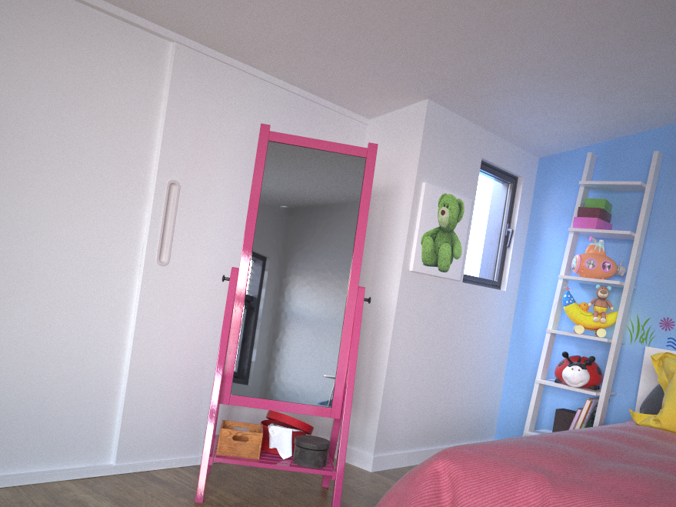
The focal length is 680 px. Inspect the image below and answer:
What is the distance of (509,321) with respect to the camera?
4184mm

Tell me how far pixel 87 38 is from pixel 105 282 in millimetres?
889

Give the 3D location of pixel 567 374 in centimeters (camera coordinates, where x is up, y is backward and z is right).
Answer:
(-63, -355, 120)

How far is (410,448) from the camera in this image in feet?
11.6

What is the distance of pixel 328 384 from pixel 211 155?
3.53 feet

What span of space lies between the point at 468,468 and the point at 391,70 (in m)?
1.82

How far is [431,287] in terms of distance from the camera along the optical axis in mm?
3538

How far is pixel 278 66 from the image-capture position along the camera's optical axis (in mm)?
3016

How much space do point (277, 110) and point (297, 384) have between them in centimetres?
126

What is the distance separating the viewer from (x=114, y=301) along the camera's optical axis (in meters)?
2.64

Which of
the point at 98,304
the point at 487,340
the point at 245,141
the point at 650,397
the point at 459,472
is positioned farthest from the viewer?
the point at 487,340

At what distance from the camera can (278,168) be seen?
280cm

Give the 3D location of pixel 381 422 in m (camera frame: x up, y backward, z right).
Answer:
(-0.84, -3.32, 0.21)

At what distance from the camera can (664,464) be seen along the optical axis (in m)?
2.14

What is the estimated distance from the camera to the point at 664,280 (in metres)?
3.67

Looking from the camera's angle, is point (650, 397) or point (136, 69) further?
point (650, 397)

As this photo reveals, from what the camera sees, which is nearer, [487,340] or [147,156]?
[147,156]

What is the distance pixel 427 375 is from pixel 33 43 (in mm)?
2365

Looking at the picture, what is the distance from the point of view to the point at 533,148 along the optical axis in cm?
410

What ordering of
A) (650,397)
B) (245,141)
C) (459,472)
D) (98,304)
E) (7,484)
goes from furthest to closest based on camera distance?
(650,397), (245,141), (98,304), (7,484), (459,472)

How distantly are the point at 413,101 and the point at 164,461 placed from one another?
2.05 m

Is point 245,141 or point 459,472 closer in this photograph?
point 459,472

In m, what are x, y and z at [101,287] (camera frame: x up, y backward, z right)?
(-0.13, -2.60, -0.91)
